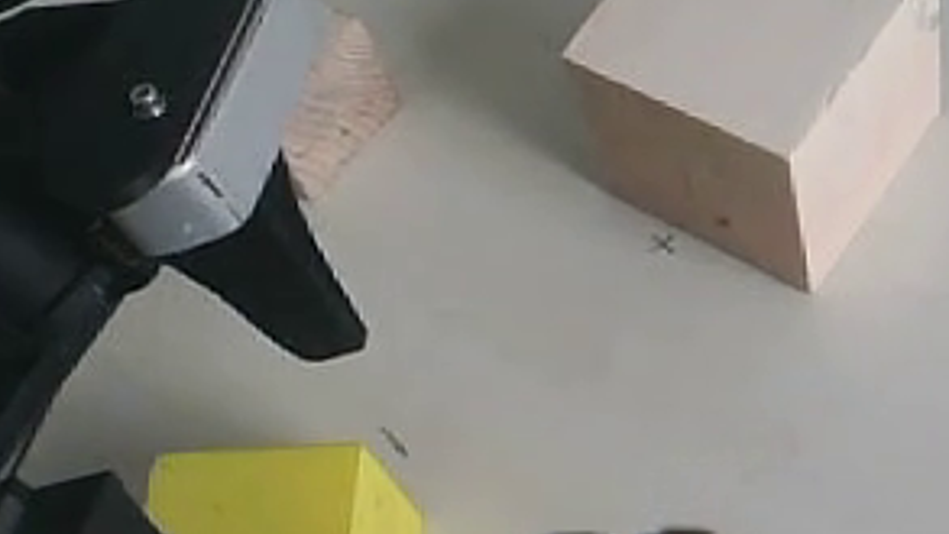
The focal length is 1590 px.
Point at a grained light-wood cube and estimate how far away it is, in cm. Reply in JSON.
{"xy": [348, 98], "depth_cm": 53.9}
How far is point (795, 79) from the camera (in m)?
0.444
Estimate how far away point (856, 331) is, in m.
0.489
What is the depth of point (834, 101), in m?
0.441
